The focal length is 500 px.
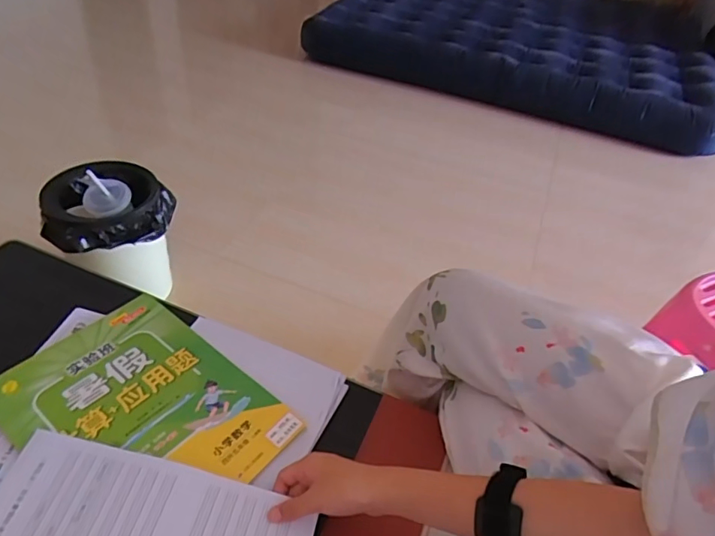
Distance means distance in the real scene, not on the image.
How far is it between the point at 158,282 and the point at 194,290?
0.279ft

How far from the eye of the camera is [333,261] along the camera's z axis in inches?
50.67

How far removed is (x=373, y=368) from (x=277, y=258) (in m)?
0.617

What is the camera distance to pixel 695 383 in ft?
1.116

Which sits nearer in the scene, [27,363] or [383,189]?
[27,363]

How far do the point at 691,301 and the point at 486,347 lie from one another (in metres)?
0.588

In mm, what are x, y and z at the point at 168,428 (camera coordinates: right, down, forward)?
(-195, 166, 511)

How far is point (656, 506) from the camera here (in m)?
0.317

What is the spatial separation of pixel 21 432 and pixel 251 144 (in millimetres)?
1259

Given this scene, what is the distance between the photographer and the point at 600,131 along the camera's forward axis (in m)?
1.874

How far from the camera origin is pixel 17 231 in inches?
48.74

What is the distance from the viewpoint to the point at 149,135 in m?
1.688

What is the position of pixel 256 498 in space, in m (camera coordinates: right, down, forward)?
(-0.094, 0.216, 0.463)

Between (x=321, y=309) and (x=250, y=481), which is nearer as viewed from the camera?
(x=250, y=481)

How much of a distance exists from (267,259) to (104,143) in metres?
0.838

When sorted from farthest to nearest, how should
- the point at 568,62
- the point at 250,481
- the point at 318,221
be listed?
1. the point at 568,62
2. the point at 318,221
3. the point at 250,481

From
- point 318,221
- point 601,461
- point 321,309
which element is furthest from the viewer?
point 318,221

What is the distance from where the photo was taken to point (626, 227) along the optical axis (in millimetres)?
1710

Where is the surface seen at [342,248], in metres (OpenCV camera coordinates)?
(-0.040, -0.050, 1.296)

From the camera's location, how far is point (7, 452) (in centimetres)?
48.1

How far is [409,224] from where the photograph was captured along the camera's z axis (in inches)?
53.00

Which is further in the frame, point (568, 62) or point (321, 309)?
point (568, 62)

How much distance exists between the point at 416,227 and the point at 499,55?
1049 millimetres
